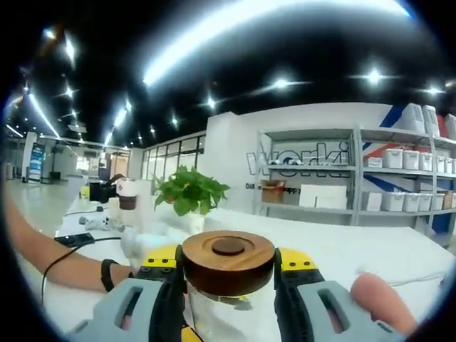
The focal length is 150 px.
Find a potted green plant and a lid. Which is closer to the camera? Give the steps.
Potted green plant: pixel (189, 196), depth ~ 66.2 cm
Lid: pixel (228, 258), depth ~ 9.0 cm
Comparison: 9.0 < 66.2
Answer: lid
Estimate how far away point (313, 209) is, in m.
1.682
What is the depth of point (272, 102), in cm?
290.5
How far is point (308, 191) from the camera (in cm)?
180.1
